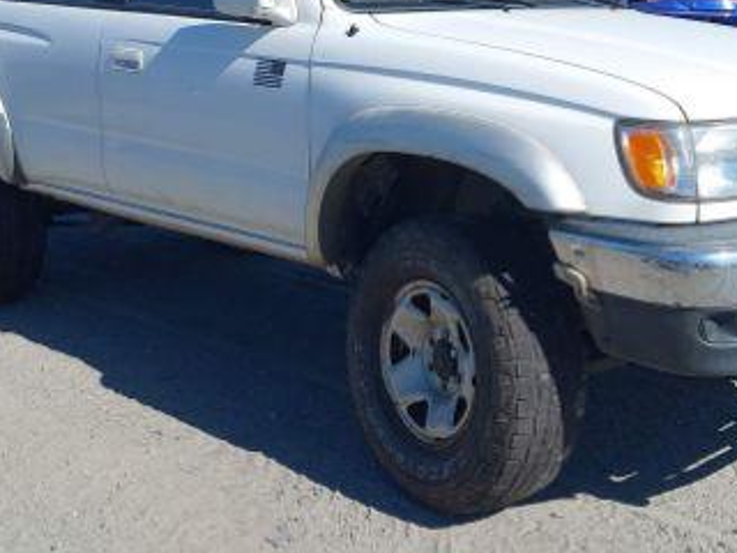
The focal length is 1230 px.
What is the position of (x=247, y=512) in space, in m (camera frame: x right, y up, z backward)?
(-0.38, -0.74, -3.88)

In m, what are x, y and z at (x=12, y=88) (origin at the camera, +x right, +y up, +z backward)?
(-1.55, 0.82, -5.33)

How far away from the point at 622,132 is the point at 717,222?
35 cm

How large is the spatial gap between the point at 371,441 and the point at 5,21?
2657mm

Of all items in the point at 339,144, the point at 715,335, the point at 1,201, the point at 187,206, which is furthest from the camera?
the point at 1,201

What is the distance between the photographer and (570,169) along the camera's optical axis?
11.1 feet

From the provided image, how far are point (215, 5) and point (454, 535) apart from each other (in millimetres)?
1919

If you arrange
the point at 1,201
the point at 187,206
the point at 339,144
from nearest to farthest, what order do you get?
the point at 339,144, the point at 187,206, the point at 1,201

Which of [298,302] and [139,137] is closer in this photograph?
[139,137]

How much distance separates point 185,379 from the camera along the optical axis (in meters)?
4.97

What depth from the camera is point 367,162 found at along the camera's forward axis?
3.99m

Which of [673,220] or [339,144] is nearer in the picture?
[673,220]

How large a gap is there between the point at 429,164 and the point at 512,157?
541 millimetres

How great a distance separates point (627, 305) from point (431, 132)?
0.78 metres

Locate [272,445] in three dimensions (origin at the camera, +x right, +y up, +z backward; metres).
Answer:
(-0.34, -0.59, -4.36)

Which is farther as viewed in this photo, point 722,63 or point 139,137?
point 139,137

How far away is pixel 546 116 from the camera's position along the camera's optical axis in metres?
3.43

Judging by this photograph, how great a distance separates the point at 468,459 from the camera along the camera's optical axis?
369 cm

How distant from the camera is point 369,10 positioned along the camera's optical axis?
4.13 metres

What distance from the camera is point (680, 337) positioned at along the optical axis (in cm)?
328

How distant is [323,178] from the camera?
158 inches

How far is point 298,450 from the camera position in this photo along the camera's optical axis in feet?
14.2

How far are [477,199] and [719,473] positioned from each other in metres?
1.22
